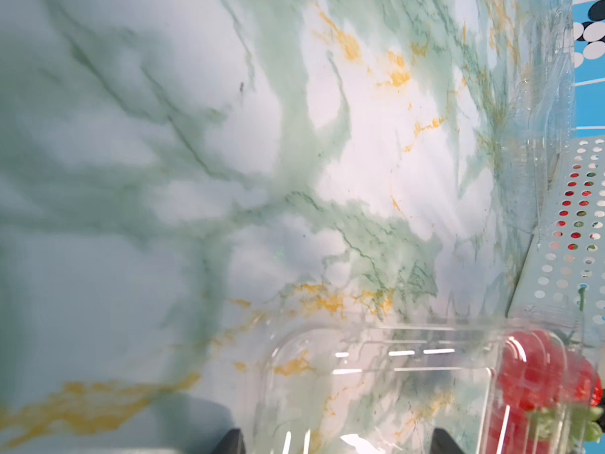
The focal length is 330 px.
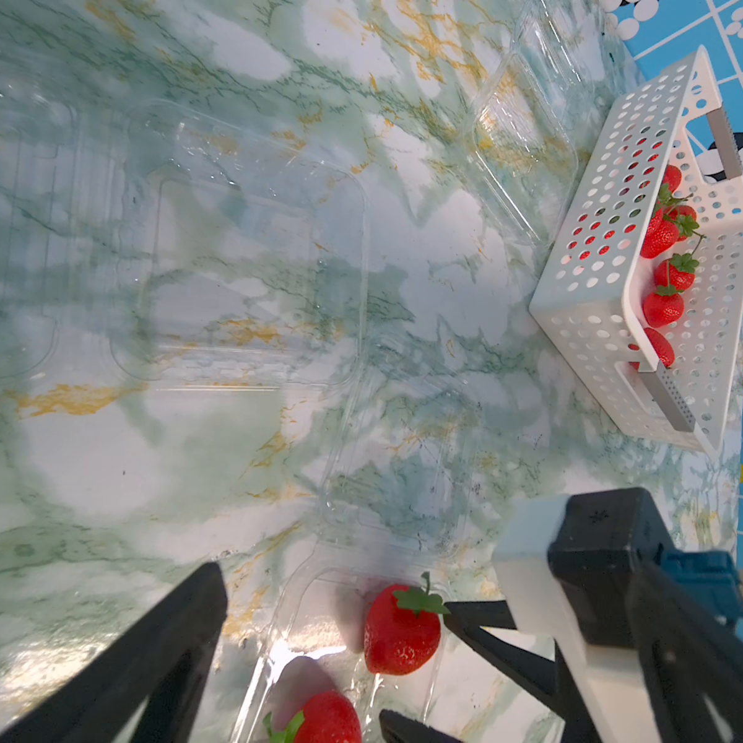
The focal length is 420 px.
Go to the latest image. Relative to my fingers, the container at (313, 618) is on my left.
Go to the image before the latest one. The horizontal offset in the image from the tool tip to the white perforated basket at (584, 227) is 26.0 centimeters to the right.
